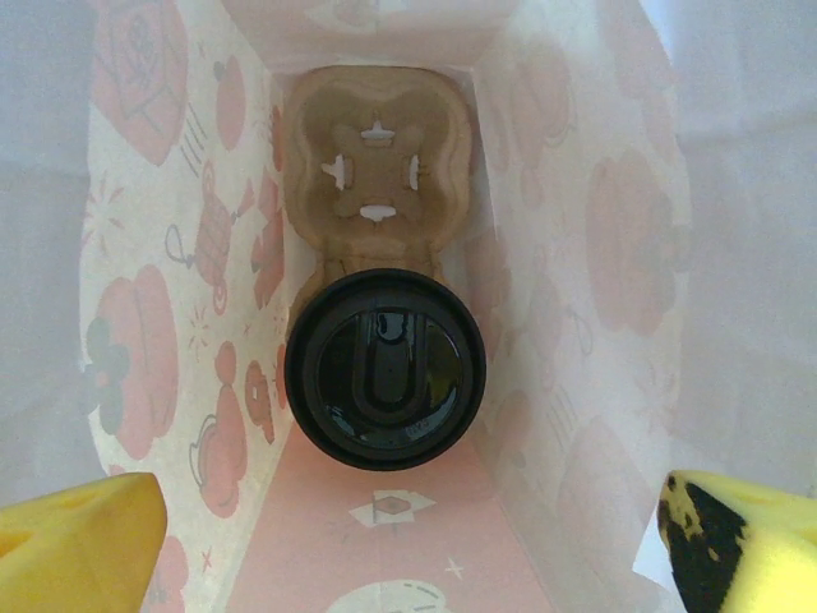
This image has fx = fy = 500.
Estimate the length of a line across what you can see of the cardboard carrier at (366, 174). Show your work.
Physical size ≈ 10.6 cm
Edge pixels: (283, 177), (468, 172)
Size in pixels = √((468 − 283)² + (177 − 172)²) = 185 px
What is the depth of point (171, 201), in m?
0.159
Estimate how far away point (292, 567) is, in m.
0.181
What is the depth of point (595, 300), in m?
0.170
